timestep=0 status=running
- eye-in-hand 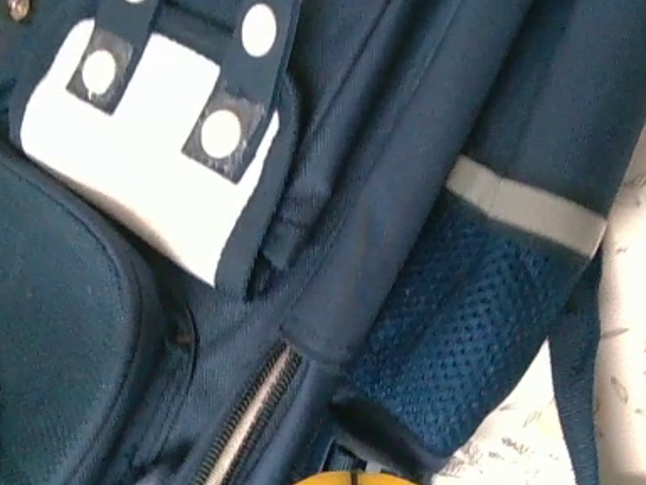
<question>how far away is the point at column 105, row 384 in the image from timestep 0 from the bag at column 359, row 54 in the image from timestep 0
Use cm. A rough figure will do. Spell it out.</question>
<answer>twelve centimetres</answer>
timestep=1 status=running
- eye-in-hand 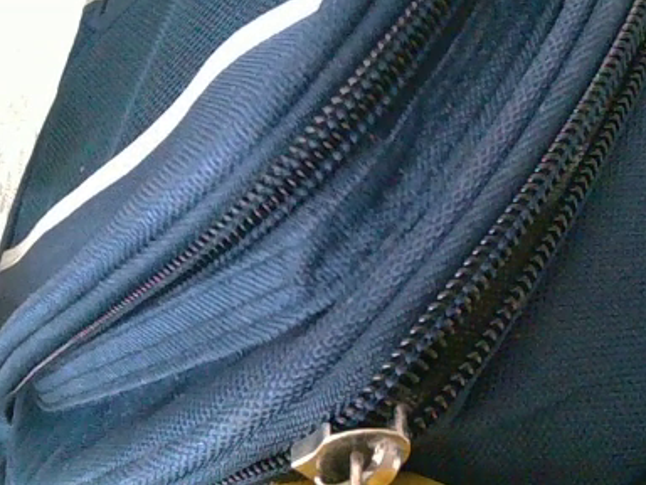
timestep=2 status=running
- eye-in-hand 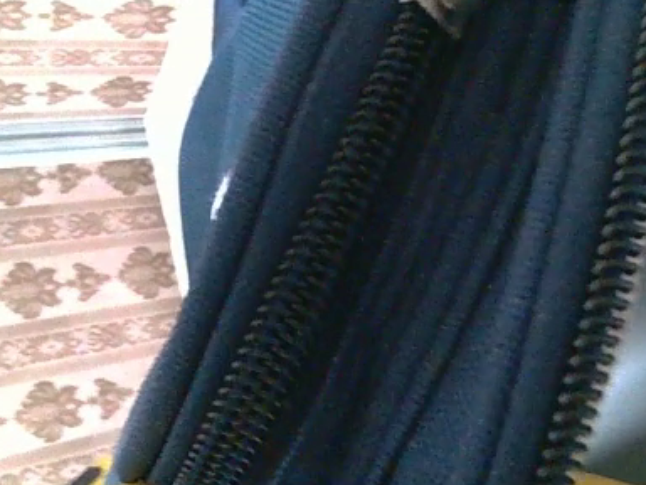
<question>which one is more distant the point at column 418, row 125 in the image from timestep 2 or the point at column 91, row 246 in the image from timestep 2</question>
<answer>the point at column 91, row 246 in the image from timestep 2</answer>
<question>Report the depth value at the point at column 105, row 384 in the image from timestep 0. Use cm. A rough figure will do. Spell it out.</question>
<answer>eighteen centimetres</answer>
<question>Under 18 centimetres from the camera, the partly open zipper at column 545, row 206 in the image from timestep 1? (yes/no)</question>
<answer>yes</answer>
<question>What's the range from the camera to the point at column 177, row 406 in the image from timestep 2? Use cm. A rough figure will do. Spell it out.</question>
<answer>eight centimetres</answer>
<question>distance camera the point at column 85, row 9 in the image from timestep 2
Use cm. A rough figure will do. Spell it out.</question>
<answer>sixty-four centimetres</answer>
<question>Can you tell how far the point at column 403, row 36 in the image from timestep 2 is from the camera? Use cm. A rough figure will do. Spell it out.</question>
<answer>eight centimetres</answer>
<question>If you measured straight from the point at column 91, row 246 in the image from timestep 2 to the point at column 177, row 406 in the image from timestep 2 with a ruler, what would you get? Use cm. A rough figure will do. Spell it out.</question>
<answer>seventy-eight centimetres</answer>
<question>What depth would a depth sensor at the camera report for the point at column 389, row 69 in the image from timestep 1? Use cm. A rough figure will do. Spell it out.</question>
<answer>nine centimetres</answer>
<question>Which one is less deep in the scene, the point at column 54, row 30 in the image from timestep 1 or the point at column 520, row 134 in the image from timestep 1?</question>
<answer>the point at column 520, row 134 in the image from timestep 1</answer>
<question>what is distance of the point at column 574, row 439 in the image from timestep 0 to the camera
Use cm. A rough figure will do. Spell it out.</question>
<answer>nineteen centimetres</answer>
